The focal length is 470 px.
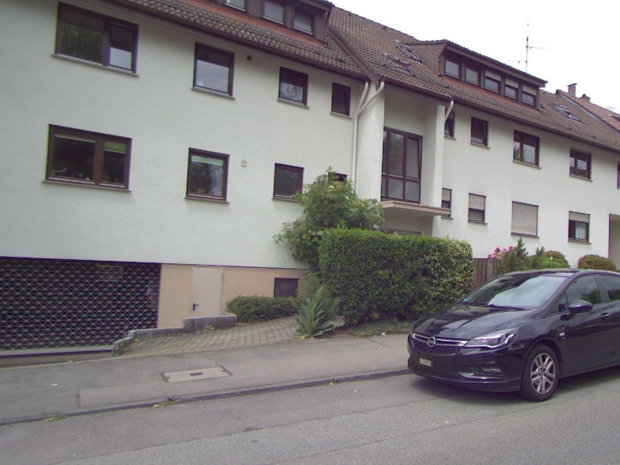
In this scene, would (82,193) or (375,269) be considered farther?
(82,193)

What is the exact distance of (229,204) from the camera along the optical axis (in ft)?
42.3

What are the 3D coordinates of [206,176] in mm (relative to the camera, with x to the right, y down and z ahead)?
(-3301, -1722, 15592)

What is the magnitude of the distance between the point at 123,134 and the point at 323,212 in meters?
5.28

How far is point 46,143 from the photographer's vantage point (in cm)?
1120

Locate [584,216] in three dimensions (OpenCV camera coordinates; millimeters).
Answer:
(12355, -713, 19827)

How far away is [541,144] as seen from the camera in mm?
18413

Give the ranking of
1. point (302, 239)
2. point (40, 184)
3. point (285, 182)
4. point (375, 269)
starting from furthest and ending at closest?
point (285, 182), point (302, 239), point (40, 184), point (375, 269)

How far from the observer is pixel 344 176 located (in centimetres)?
1447

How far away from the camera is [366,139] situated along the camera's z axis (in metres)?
14.0

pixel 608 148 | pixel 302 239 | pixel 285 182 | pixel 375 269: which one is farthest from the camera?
pixel 608 148

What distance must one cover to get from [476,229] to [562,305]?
38.4 feet

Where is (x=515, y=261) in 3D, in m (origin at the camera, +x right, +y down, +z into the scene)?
(5.25, 0.72, 11.39)

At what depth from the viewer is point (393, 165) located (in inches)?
669

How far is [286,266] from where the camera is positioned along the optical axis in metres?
13.6

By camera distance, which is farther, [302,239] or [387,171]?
[387,171]

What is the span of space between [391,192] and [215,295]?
6.32 meters

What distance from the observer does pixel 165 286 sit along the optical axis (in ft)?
39.8

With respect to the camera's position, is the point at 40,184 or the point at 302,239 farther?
the point at 302,239

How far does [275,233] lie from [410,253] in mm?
4694

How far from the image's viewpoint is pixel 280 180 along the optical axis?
16416 millimetres

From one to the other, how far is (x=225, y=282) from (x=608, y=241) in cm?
2086

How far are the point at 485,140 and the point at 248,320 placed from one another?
11.1 m
